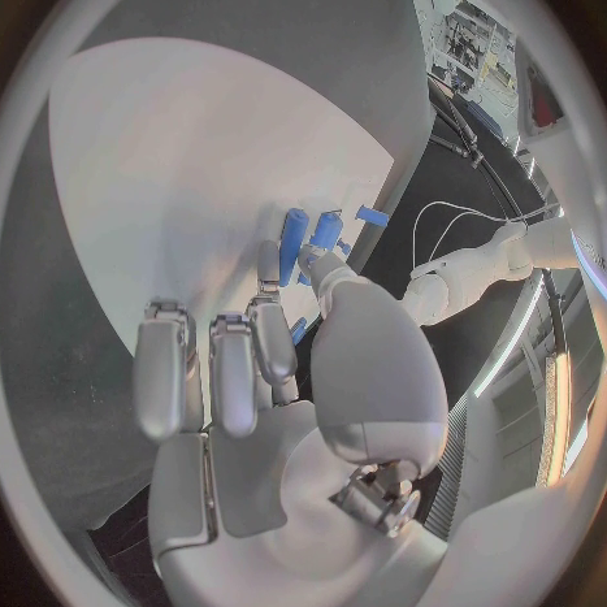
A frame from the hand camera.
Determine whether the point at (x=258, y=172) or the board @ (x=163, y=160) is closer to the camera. The board @ (x=163, y=160).
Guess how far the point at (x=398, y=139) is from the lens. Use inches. 9 in.
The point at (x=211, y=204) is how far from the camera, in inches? 3 in.
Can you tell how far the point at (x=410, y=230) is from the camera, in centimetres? 64 cm.
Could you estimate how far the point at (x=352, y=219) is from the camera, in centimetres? 25 cm.
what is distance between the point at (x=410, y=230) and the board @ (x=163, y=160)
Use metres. 0.80 m.
